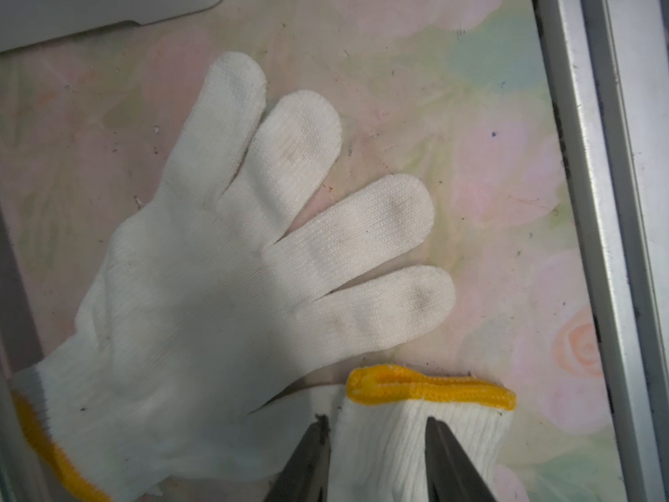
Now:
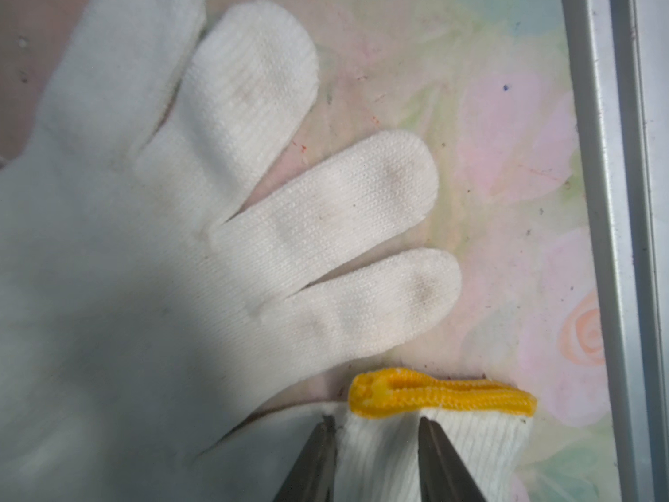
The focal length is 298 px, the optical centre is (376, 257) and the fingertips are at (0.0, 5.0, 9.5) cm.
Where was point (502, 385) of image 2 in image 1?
[485, 382]
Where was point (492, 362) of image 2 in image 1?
[488, 365]
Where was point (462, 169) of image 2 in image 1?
[457, 201]
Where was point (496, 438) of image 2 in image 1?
[477, 428]
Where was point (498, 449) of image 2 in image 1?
[479, 437]
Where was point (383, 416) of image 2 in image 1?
[373, 404]
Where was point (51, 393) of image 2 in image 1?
[159, 358]
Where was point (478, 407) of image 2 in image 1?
[457, 400]
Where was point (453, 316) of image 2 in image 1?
[451, 323]
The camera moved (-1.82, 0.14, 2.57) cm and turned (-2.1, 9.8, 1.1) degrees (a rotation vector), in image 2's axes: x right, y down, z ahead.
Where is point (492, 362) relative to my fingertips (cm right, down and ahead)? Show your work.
Match in image 1: (488, 365)
Lens distortion: small
With the camera's turn undone = (488, 365) rotated by (2.1, -9.8, -1.1) degrees = (434, 346)
Disparity in x = 434 - 492 = -58 px
Pixels from centre = 434 - 376 = 58 px
Depth = (focal length × move right - pixels from centre × move ahead) / disparity = (298 × (-1.82) - 58 × 2.57) / (-58) = (-542.36 - 149.06) / (-58) = -691.42 / (-58) = 11.9 cm
Right of the camera ≈ 4.6 cm
Down from the camera ≈ 3.9 cm
Offset = (right, down, depth) - fingertips = (4.6, 3.9, 11.9) - (0.0, 5.0, 9.5) = (4.6, -1.1, 2.4) cm
Would the fingertips close on that exact spot? no
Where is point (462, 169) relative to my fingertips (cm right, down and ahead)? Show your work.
Match in image 1: (457, 201)
Lens distortion: small
With the camera's turn undone = (457, 201) rotated by (2.1, -9.8, -1.1) degrees = (403, 190)
Disparity in x = 403 - 462 = -59 px
Pixels from centre = 403 - 376 = 27 px
Depth = (focal length × move right - pixels from centre × move ahead) / disparity = (298 × (-1.82) - 27 × 2.57) / (-59) = (-542.36 - 69.39) / (-59) = -611.75 / (-59) = 10.4 cm
Right of the camera ≈ 3.0 cm
Down from the camera ≈ -2.9 cm
Offset = (right, down, depth) - fingertips = (3.0, -2.9, 10.4) - (0.0, 5.0, 9.5) = (3.0, -7.9, 0.9) cm
Would the fingertips close on that exact spot? no
